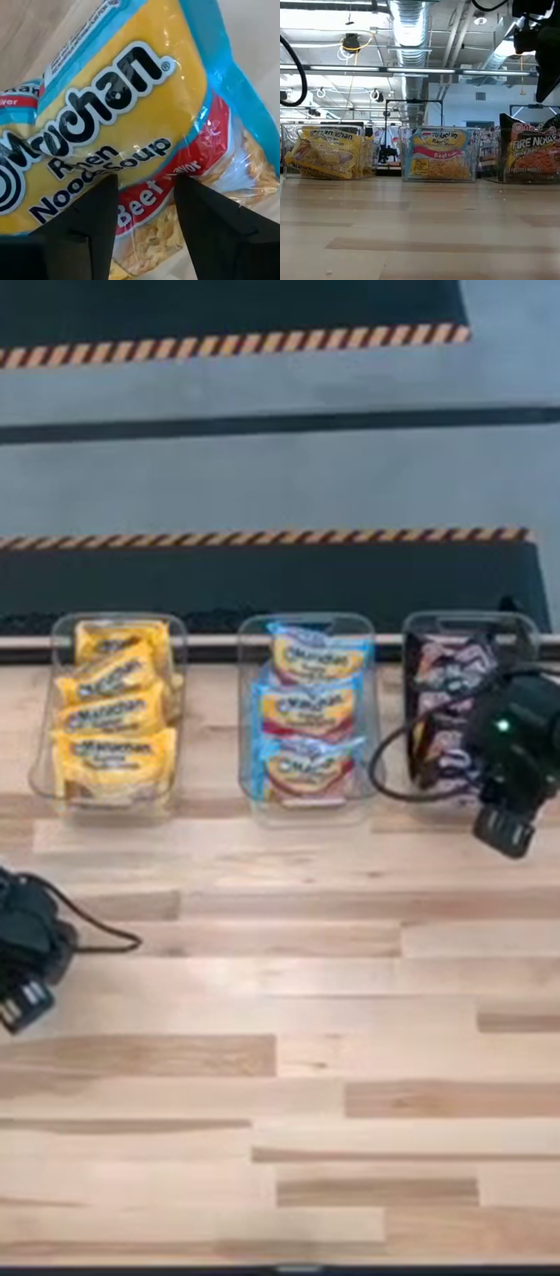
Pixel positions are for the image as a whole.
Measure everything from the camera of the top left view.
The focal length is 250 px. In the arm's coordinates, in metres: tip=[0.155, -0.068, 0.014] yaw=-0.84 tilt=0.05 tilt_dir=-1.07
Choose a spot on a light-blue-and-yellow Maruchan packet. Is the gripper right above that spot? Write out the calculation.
Light-blue-and-yellow Maruchan packet: pixel (104, 117)
Where the gripper would land: (146, 186)
Offset right in the image ≈ -0.017 m
Offset up in the image ≈ 0.037 m
Image right, in the arm's axes = (cos(yaw), sin(yaw)) = (cos(-0.84), sin(-0.84)) = (0.667, -0.745)
Image up, in the arm's axes = (-sin(yaw), cos(yaw)) = (0.745, 0.667)
Move = offset right × image right + offset up × image up = -0.017 × (0.667, -0.745) + 0.037 × (0.745, 0.667) = (0.016, 0.037) m
New position = tip + move = (0.155, -0.068) + (0.016, 0.037) = (0.171, -0.031) m
Length of the move = √(0.016² + 0.037²) = 0.040 m
Lined up (within 0.02 m)? 0.040 ≥ 0.02, so no
